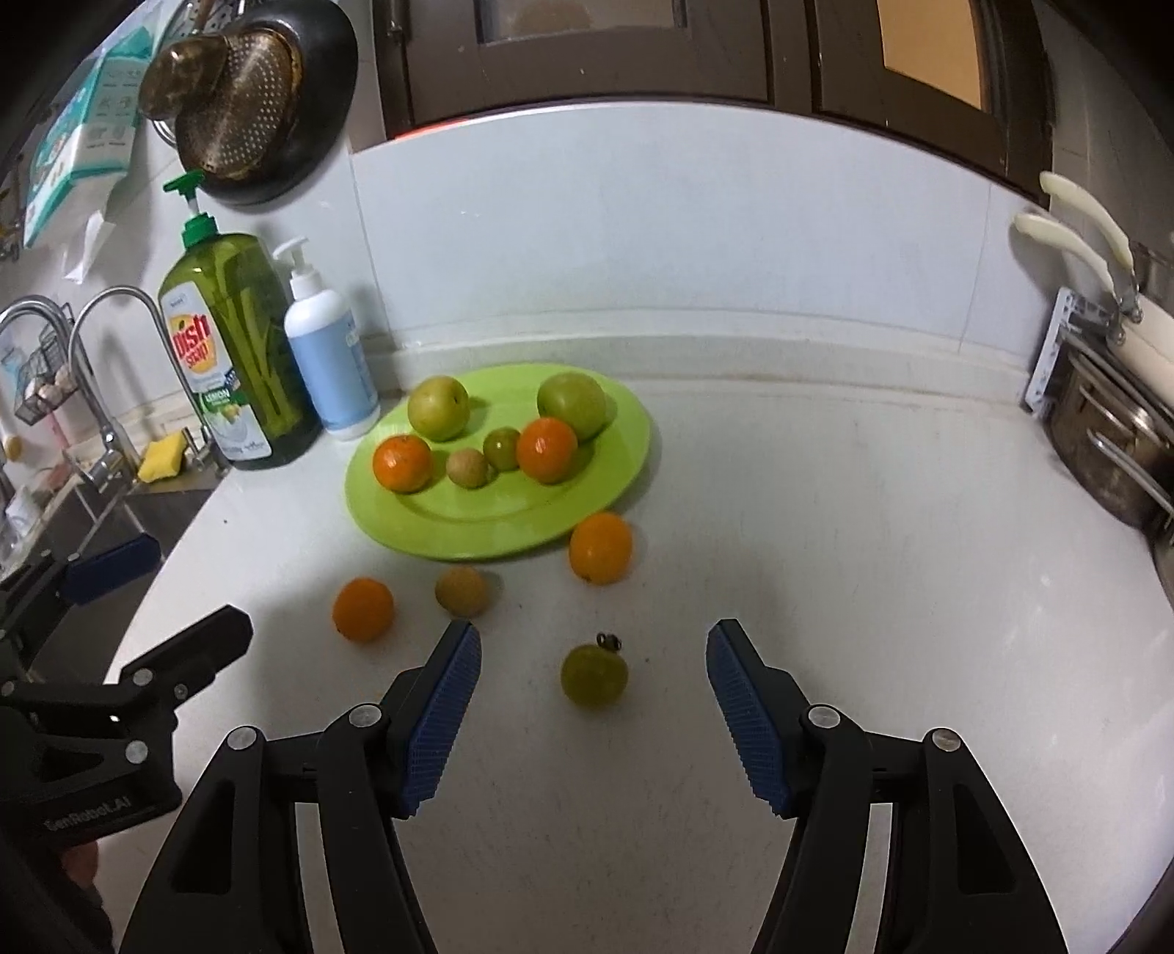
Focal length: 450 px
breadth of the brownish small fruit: 3 centimetres
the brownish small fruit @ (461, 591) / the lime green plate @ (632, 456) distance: 14 centimetres
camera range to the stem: 19 centimetres
